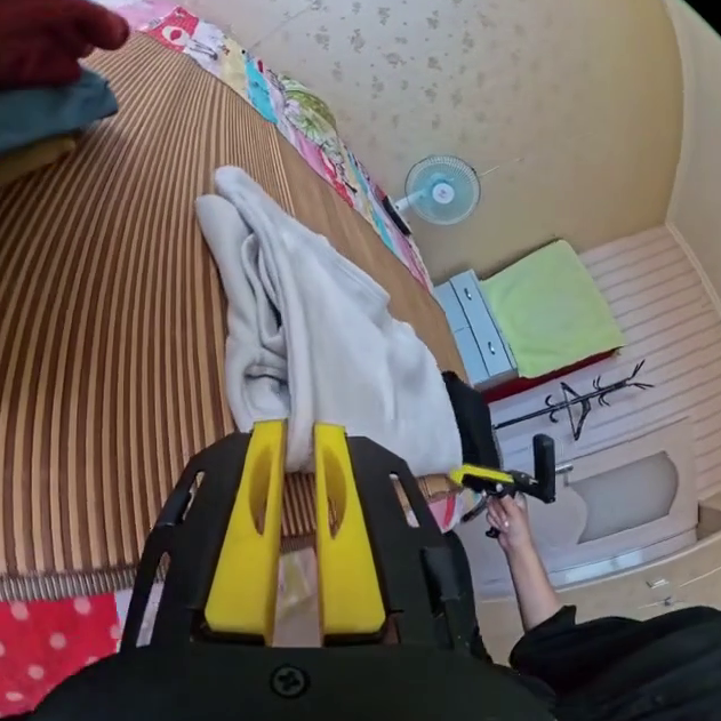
Quick one: depth of the striped bamboo mat at pixel (48, 328)?
Answer: 11.2 centimetres
The surface at (472, 270) — depth?
Answer: 253.8 centimetres
I'd like the distance from the camera to the surface at (149, 201).
Answer: 21.3 centimetres
What is the Euclidean distance between the striped bamboo mat at pixel (48, 328) and the surface at (34, 441)?
Answer: 6.0 centimetres
